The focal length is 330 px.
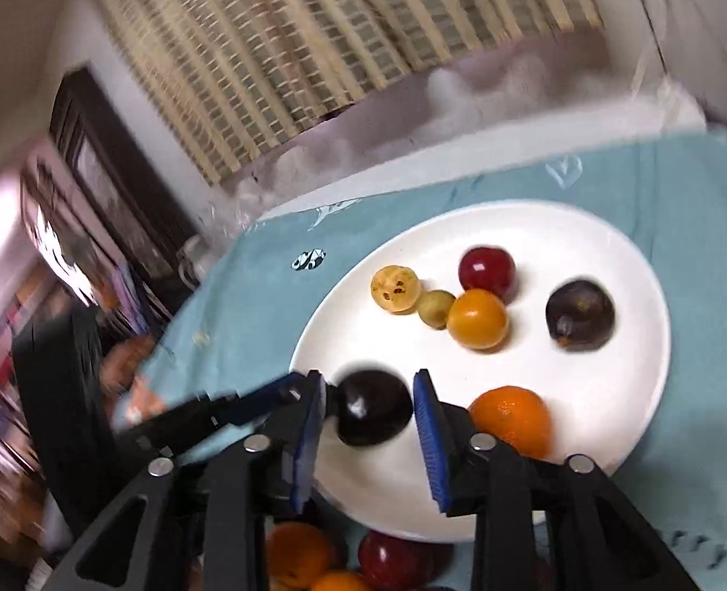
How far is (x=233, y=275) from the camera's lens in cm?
55.1

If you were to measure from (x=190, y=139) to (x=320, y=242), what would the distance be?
3.467 feet

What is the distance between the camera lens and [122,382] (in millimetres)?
1483

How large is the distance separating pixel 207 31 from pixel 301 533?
1.302 metres

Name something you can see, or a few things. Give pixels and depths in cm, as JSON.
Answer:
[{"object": "orange tangerine", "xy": [512, 418], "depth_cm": 12.9}]

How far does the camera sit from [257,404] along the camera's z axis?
0.611 ft

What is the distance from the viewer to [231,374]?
34.8 centimetres

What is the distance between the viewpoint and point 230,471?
63 millimetres

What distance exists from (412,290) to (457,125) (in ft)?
2.746

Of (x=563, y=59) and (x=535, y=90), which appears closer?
(x=563, y=59)

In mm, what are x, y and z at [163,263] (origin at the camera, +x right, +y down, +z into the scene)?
(-1057, -167, 1530)

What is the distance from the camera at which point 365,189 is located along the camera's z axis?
529 millimetres

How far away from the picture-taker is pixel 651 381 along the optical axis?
0.352 ft

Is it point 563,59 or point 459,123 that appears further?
point 459,123

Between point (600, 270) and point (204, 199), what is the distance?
5.241 ft

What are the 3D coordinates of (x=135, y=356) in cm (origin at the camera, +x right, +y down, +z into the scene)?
(-130.9, 34.8, 156.3)

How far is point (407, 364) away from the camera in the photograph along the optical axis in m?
0.236

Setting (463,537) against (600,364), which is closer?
(463,537)
